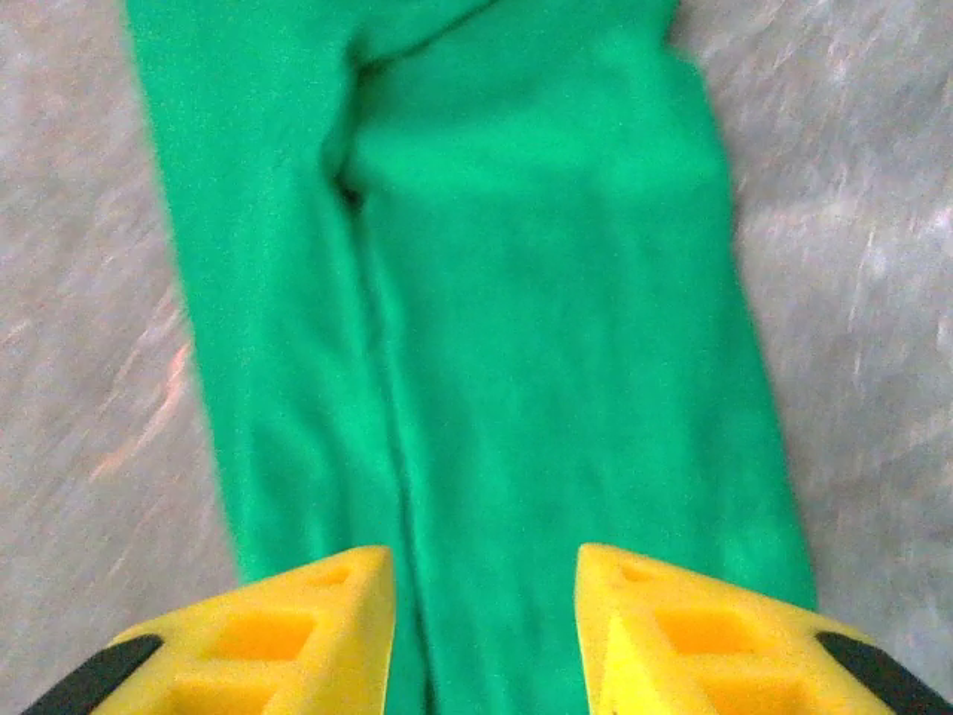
| finger-to-green cloth seen at (x=451, y=209) gap (m) | 0.128 |
